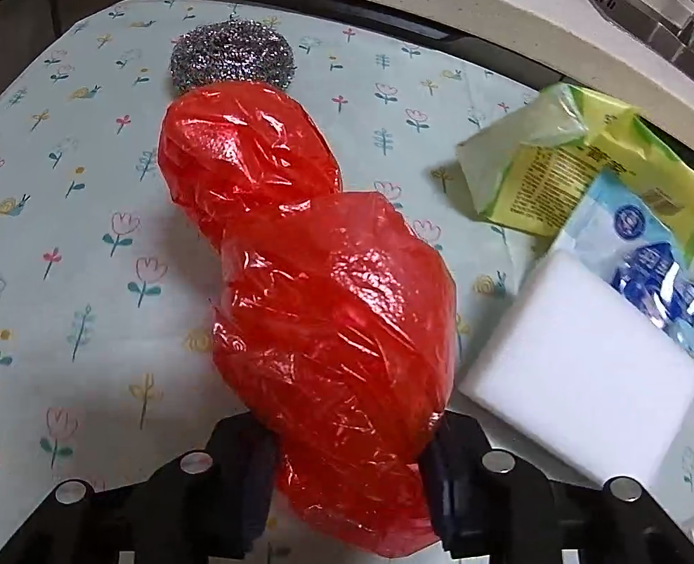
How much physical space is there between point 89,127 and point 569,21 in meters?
0.385

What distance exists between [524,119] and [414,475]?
16.4 cm

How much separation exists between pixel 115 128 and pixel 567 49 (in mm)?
347

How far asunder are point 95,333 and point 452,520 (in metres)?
0.154

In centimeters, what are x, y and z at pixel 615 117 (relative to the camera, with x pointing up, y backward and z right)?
(7.8, -16.8, 13.0)

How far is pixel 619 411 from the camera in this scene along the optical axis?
0.145 metres

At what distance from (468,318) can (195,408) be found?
0.127m

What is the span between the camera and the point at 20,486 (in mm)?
118

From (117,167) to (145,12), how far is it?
19.3cm

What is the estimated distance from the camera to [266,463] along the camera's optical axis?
0.084 meters

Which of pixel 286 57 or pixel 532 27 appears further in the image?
pixel 532 27

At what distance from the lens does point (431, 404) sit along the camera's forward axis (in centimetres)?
9.2

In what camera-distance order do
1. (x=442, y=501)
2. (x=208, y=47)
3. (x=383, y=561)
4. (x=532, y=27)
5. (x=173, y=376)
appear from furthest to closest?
(x=532, y=27), (x=208, y=47), (x=173, y=376), (x=383, y=561), (x=442, y=501)

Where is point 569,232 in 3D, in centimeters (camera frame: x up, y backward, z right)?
(2.5, -20.6, 11.7)

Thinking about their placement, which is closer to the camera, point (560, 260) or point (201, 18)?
point (560, 260)

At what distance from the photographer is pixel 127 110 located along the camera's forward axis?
223 mm

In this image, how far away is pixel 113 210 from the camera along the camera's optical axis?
0.188 metres

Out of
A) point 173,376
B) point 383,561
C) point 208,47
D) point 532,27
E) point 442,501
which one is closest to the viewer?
point 442,501

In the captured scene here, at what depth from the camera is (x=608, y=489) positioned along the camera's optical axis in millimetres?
63

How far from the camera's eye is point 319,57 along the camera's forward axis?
28.5 cm

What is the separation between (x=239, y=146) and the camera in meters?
0.118

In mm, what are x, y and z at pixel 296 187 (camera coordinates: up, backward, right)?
(26, -116, -14)

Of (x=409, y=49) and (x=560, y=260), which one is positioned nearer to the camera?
(x=560, y=260)
